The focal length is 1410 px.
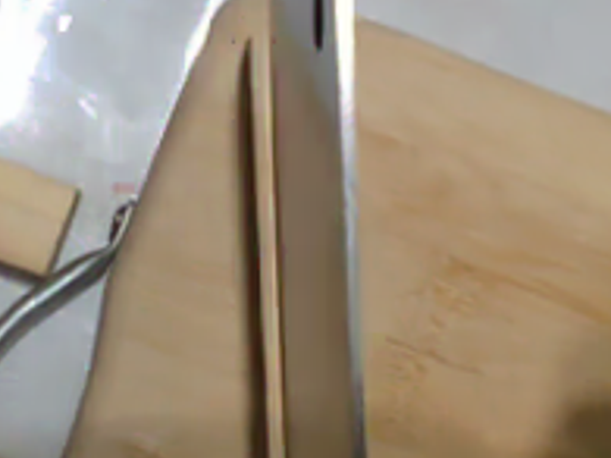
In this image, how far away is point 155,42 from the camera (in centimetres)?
31.0

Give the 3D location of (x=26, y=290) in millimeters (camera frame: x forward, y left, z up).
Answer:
(302, 60, -13)

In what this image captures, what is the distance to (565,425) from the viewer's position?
0.983 ft

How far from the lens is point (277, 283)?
0.281 meters

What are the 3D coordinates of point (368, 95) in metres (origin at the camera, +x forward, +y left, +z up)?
(0.296, -0.012, 0.027)

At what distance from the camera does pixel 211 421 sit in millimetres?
290

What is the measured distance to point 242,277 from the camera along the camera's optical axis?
29.2cm

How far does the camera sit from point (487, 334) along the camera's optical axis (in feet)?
0.978

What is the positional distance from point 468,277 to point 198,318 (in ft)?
0.182

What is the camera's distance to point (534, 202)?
30.0 cm

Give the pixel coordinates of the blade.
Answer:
(314, 265)

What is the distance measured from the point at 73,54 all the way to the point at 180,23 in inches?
0.94

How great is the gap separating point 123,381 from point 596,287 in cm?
9.8

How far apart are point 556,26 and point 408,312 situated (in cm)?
7.3

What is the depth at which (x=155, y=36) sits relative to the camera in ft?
1.019
